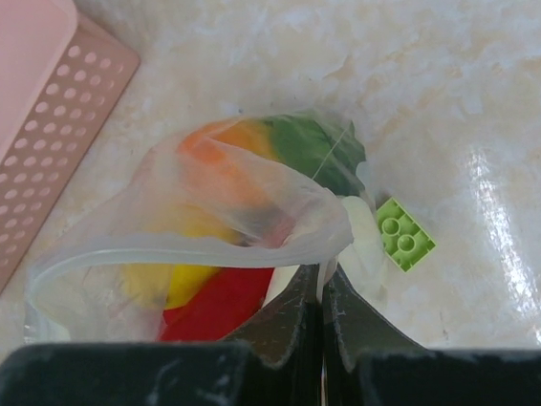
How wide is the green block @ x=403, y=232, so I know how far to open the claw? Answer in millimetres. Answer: roughly 30mm
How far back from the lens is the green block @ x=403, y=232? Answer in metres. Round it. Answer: roughly 0.30m
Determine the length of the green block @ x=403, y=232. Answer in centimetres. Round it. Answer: roughly 5cm
